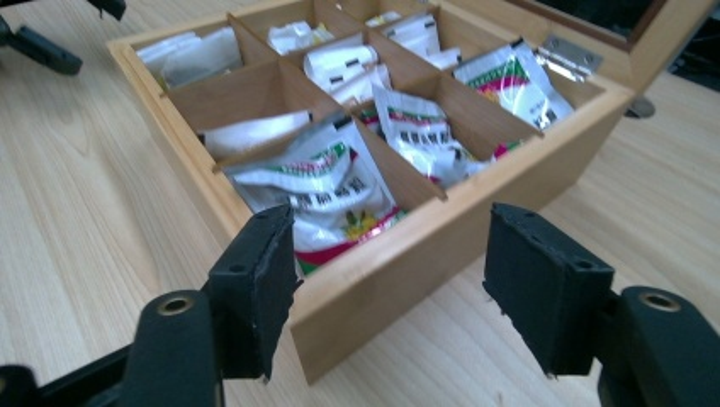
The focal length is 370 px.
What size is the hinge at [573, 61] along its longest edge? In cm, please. 3.7cm
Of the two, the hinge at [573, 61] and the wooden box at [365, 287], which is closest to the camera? the wooden box
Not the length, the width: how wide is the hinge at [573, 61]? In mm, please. 20mm
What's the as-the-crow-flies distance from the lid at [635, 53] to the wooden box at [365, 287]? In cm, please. 20.6cm
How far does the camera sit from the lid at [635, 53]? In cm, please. 20.8cm
